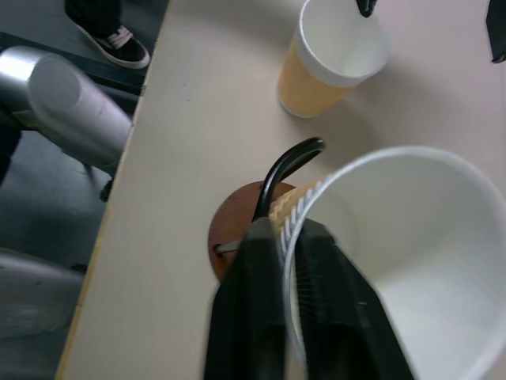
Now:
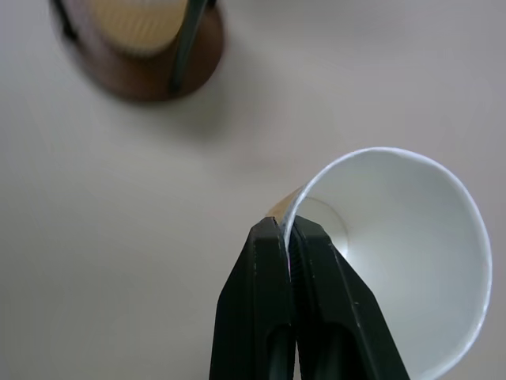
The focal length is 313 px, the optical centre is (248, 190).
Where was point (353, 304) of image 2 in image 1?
on the gripper
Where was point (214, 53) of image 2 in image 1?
hidden
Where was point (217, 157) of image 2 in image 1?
hidden
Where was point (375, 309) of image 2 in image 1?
on the gripper
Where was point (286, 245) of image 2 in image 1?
on the gripper
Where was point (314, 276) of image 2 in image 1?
on the gripper
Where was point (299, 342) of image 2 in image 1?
on the gripper
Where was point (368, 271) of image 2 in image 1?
out of view
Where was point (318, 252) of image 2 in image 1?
on the gripper
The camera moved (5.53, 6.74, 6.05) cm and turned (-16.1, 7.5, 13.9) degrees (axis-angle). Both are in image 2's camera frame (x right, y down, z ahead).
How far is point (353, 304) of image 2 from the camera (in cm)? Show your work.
In image 1: it moves with the camera, so can't triangulate
Depth ≈ 6.1 cm
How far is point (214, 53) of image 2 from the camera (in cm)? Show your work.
In image 1: hidden, so can't triangulate
Depth ≈ 21.9 cm
